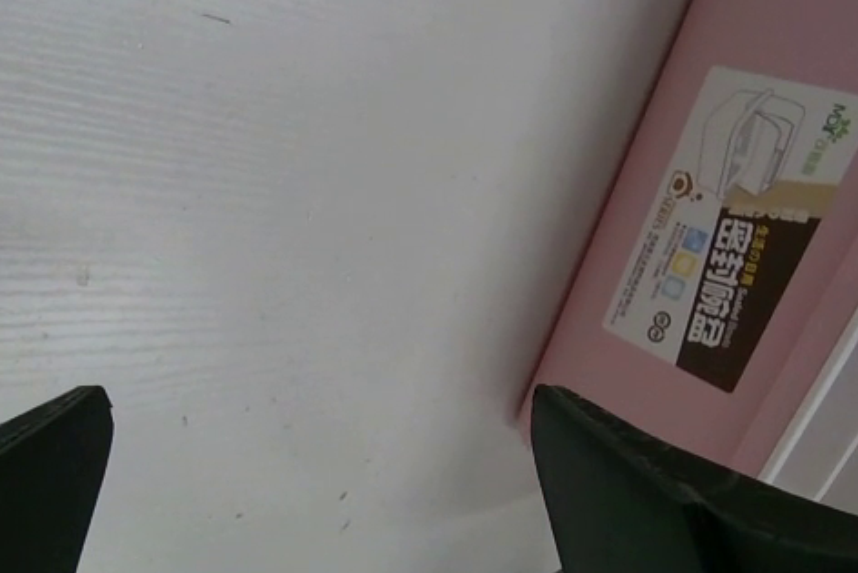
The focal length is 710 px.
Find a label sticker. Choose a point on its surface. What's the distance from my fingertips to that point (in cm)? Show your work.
Where the fingertips would meet: at (315, 400), depth ~ 14.9 cm
Label sticker: at (768, 148), depth ~ 34.2 cm
Ahead = object depth - fingertip depth = 34.2 - 14.9 = 19.3 cm
Right of the fingertips ~ 21.2 cm
Down from the fingertips ~ -10.1 cm
Straight-line distance = sqrt(ahead**2 + right**2 + down**2) = sqrt(19.3**2 + 21.2**2 + (-10.1)**2) = 30.4 cm
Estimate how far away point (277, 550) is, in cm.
36.3
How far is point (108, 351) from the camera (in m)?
0.24
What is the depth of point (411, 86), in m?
0.27
